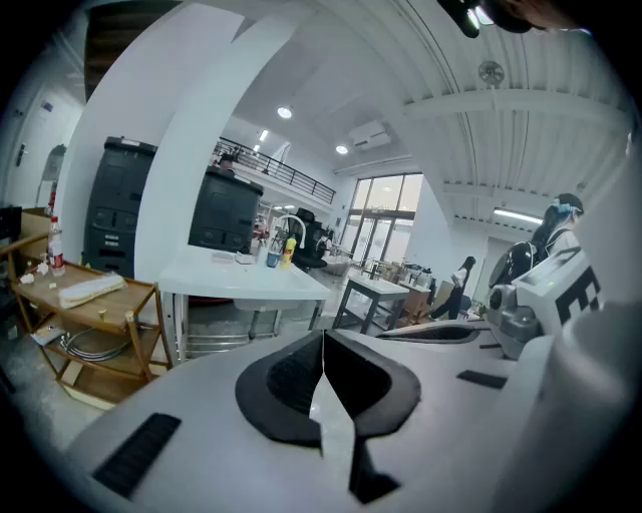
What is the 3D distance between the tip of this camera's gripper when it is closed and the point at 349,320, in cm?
175.4

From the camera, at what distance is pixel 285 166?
5530 mm

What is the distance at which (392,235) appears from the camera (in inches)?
205.18

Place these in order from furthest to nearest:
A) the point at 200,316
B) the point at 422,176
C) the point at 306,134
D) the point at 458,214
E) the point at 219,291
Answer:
the point at 306,134 → the point at 422,176 → the point at 458,214 → the point at 200,316 → the point at 219,291

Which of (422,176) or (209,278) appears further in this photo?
(422,176)

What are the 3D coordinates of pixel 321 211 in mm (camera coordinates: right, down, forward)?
(-30, -2047, 6767)

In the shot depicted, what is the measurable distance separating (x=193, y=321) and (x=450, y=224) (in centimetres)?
548.3

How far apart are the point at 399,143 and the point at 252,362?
259.67 inches

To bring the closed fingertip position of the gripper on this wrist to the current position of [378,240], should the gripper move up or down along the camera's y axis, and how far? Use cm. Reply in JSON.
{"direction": "up", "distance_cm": 65.0}

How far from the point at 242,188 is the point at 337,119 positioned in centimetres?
533.9

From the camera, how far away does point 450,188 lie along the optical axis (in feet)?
7.38

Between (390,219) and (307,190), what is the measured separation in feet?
12.11

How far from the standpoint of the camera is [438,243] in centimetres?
381.0

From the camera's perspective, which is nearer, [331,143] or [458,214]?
[458,214]

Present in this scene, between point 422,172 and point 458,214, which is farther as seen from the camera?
point 458,214

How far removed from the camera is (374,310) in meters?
1.24

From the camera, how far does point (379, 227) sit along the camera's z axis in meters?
5.64

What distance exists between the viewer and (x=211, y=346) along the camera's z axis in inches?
29.65

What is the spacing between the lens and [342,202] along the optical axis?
22.397ft

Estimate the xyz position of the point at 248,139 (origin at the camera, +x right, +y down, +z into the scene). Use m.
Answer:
(-2.769, -4.391, 4.518)

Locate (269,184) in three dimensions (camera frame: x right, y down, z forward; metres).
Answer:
(-2.076, -2.827, 5.459)

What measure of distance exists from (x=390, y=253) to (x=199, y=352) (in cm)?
558.6

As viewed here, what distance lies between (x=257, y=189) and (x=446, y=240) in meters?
4.84

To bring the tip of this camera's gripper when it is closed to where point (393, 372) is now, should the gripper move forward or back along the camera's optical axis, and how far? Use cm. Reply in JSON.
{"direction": "back", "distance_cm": 5.8}

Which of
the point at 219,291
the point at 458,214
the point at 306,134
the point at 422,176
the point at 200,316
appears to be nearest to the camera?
the point at 219,291

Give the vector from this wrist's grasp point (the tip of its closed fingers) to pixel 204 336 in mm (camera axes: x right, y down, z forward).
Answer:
(-784, 473, 670)

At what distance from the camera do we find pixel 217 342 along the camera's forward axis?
80.2cm
